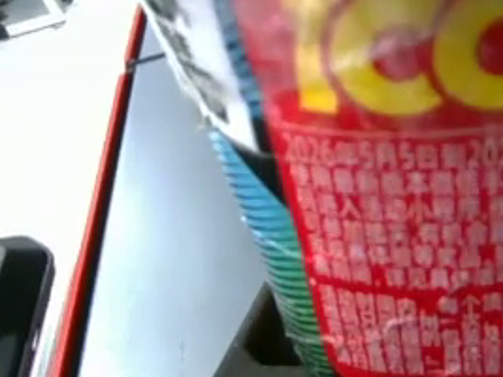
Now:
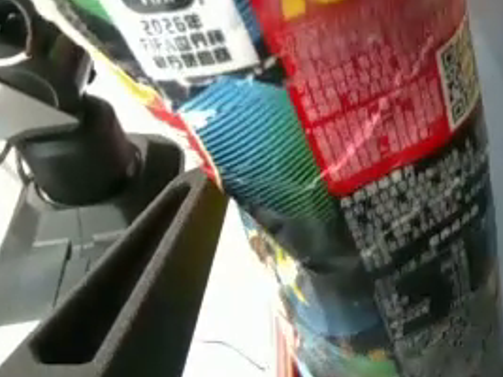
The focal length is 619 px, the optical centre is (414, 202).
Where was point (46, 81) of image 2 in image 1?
out of view
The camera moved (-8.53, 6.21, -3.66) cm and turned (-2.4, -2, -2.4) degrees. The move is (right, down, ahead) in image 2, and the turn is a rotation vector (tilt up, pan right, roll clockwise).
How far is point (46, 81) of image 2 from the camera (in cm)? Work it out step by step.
Same point in image 1: out of view, so can't triangulate
Estimated depth ≈ 44.8 cm
